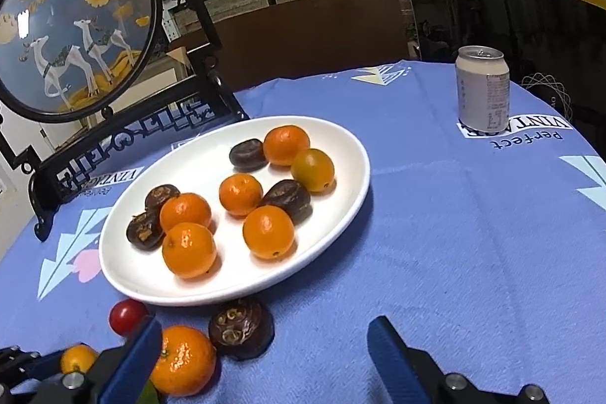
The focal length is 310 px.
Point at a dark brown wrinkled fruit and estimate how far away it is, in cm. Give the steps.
Pixel: (243, 325)
Endpoints: (213, 344), (271, 315)
Apparent span = √((271 − 213)² + (344 − 315)²) = 65 px
Real span ≈ 3.9 cm
Distance from the camera = focal length × real span / apparent span = 310 × 3.9 / 65 = 18.6 cm
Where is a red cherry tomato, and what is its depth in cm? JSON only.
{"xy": [124, 317], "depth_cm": 20.1}
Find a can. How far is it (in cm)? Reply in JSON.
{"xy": [482, 71], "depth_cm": 21.1}
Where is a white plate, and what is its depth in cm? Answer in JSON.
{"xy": [198, 164], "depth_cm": 35.2}
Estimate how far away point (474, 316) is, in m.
0.14
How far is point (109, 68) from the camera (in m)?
0.36
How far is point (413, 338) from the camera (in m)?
0.15
